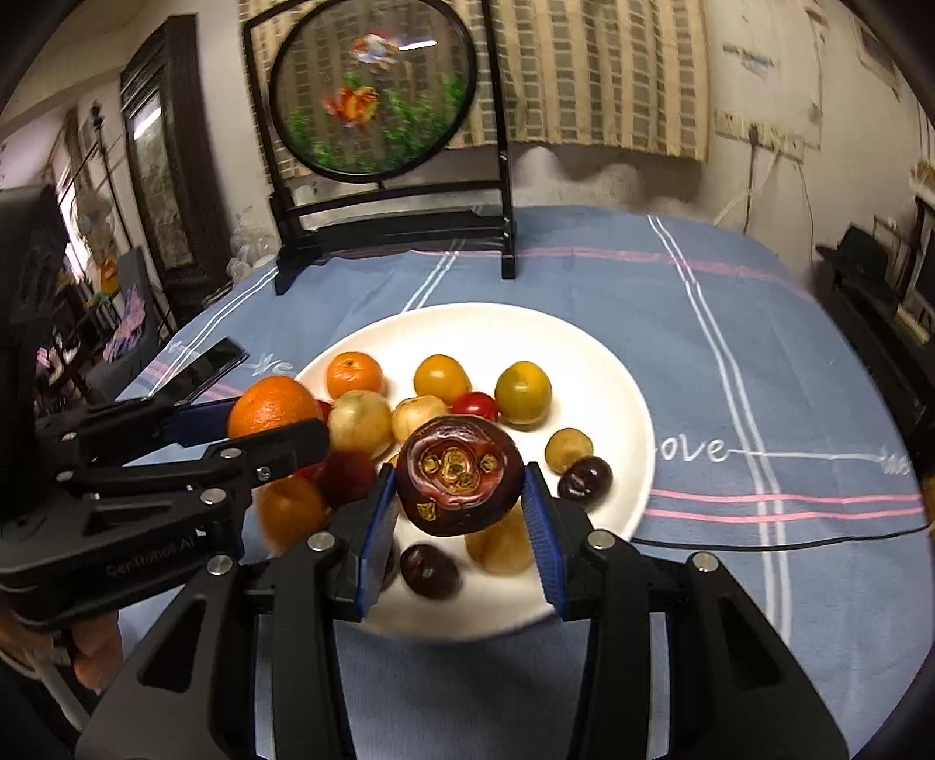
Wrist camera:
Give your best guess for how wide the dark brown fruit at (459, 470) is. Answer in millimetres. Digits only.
40

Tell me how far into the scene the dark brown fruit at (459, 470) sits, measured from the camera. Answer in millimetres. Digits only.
108

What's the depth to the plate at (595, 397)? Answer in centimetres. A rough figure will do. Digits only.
23

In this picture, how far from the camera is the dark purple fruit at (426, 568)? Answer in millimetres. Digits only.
147

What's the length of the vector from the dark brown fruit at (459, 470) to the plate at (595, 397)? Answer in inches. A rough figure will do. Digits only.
6

